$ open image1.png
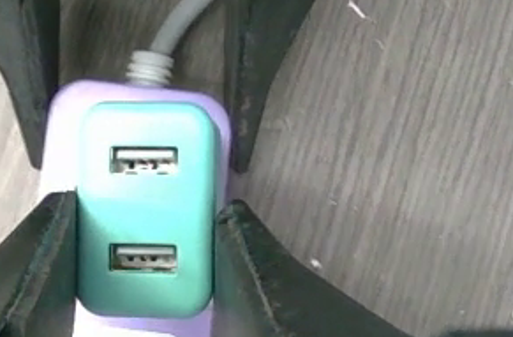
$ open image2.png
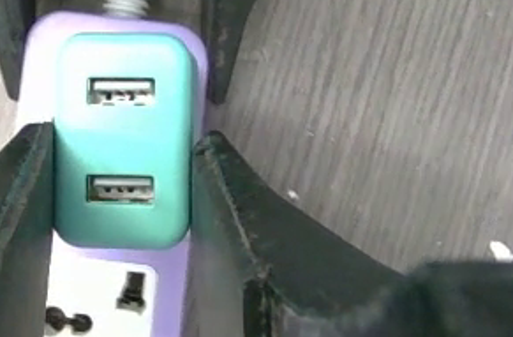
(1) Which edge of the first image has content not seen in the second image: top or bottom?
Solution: top
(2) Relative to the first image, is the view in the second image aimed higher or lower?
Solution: lower
